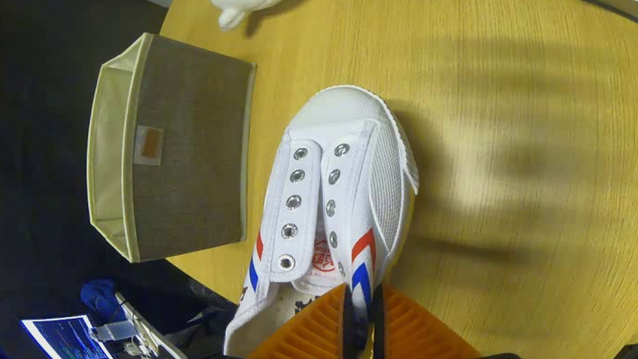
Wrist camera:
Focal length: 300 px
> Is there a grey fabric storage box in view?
Yes.
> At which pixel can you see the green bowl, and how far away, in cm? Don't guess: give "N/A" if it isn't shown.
N/A
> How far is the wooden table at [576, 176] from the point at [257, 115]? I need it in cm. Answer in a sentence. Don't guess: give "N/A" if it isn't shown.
I'd say 36.9 centimeters.
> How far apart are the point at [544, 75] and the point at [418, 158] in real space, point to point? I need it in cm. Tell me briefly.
Straight line: 14.8 centimeters.
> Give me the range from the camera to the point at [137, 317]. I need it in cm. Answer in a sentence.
I'd estimate 79.1 centimeters.
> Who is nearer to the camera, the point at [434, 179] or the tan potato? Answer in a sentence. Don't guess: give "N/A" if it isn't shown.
N/A
